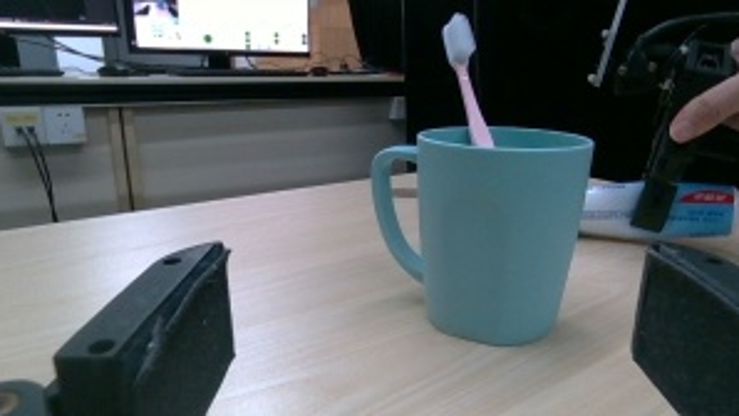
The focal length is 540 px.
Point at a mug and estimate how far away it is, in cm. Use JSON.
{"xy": [492, 234], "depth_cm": 25.0}
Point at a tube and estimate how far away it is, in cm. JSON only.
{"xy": [673, 209], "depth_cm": 40.4}
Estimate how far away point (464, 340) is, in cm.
27.8
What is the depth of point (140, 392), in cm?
6.6
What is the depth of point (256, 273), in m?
0.360
